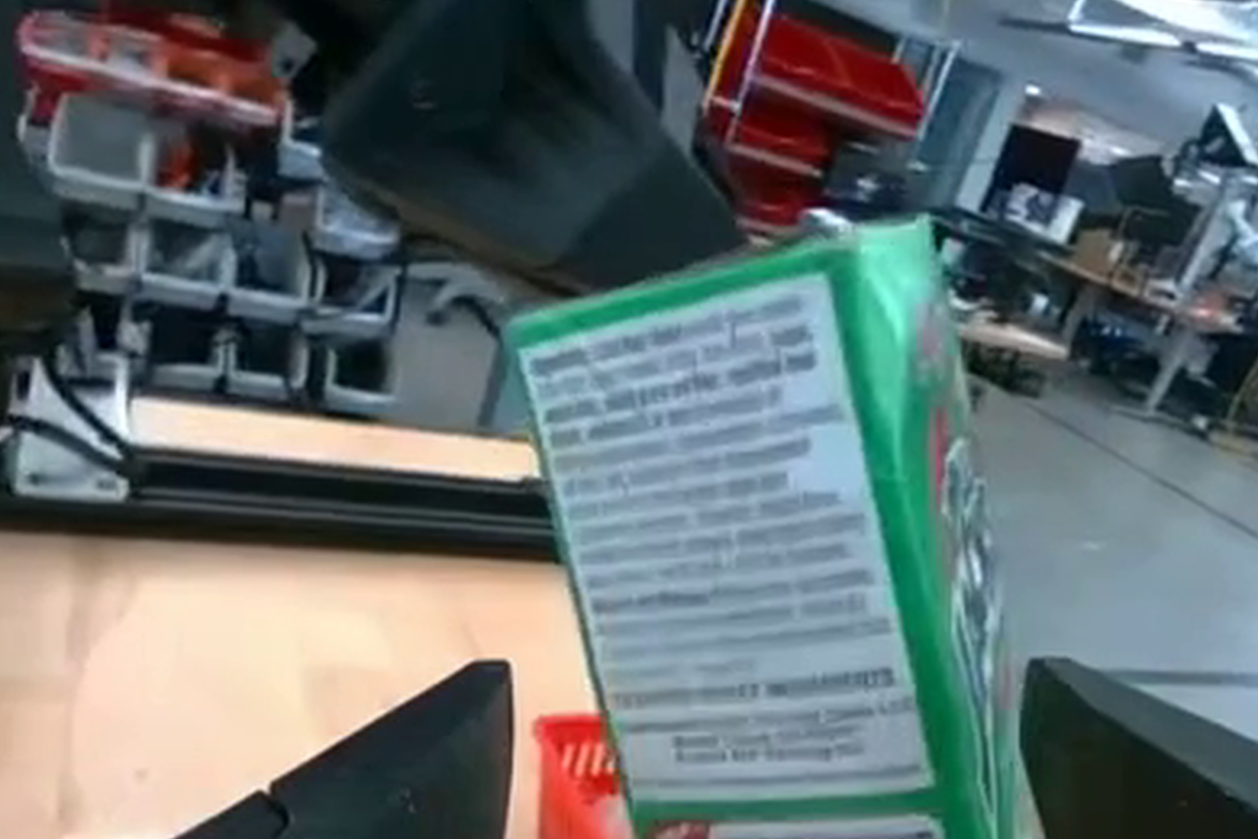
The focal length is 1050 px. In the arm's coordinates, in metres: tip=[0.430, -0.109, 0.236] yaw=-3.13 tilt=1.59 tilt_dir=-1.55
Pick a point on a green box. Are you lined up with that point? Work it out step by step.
Green box: pixel (785, 646)
Where the gripper would land, going straight down: (763, 699)
Gap right in the image ≈ 0.001 m
Gap up in the image ≈ 0.005 m
Image right, in the arm's axes = (cos(yaw), sin(yaw)) = (cos(-3.13), sin(-3.13)) = (-1.000, -0.012)
Image up, in the arm's axes = (-sin(yaw), cos(yaw)) = (0.012, -1.000)
Move = gap right × image right + gap up × image up = 0.001 × (-1.000, -0.012) + 0.005 × (0.012, -1.000) = (-0.001, -0.005) m
Goal = tip + move = (0.430, -0.109) + (-0.001, -0.005) = (0.429, -0.114) m
Distance to move = √((-0.001)² + (-0.005)²) = 0.005 m
Lined up (within 0.02 m)? 0.005 < 0.02, so yes
